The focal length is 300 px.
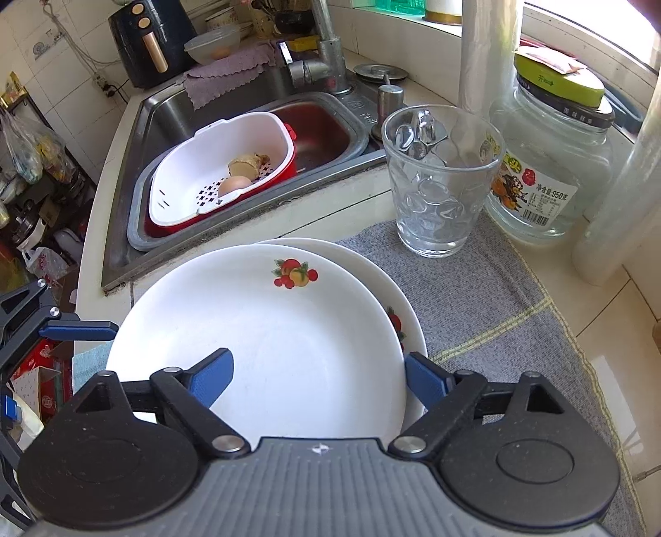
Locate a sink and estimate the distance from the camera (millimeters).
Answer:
(247, 103), 698 millimeters

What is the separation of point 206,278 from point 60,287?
1.53 m

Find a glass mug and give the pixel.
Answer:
[442,186]

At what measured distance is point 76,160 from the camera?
1.26m

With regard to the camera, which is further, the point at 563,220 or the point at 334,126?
the point at 334,126

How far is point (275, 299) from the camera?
16.4cm

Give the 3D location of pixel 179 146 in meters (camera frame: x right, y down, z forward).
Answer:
(-0.220, -0.216, 0.413)

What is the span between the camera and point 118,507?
1.28 inches

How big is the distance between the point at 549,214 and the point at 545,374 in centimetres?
12.1

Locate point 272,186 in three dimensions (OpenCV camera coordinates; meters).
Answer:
(-0.052, -0.106, 0.323)

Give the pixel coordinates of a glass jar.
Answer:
[549,165]

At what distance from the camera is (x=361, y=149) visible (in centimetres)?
32.0

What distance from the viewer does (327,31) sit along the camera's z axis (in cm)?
32.6

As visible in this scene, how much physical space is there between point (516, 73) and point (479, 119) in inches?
2.11

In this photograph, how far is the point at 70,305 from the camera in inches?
42.23

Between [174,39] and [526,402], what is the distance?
1.00 m

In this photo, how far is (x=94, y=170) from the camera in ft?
4.50

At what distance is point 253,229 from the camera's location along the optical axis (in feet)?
0.93

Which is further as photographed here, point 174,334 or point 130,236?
point 130,236

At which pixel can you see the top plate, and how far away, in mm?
[269, 343], 158 mm

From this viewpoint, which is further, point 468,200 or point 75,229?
point 75,229
